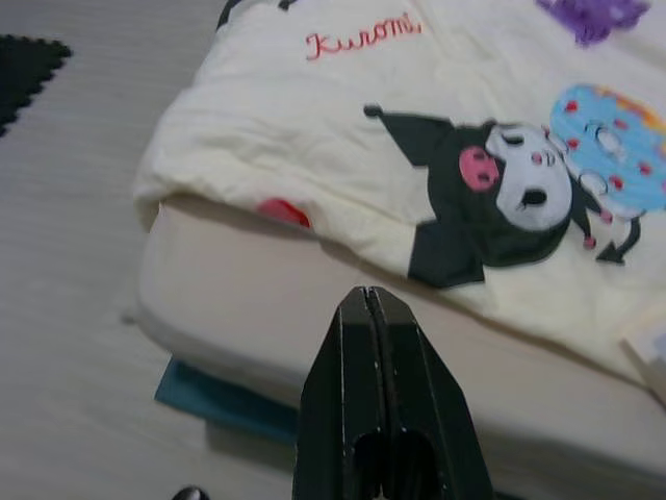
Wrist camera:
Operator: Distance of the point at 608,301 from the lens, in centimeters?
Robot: It's roughly 33.0 cm from the lens.
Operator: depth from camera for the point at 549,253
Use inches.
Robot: Its depth is about 13.7 in.
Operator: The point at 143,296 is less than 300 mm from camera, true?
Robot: No.
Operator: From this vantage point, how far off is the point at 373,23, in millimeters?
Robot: The camera is 486 mm from the point at 373,23.
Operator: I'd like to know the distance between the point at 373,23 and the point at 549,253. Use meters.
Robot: Best guess: 0.322 m.
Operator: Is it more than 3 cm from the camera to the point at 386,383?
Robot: Yes.
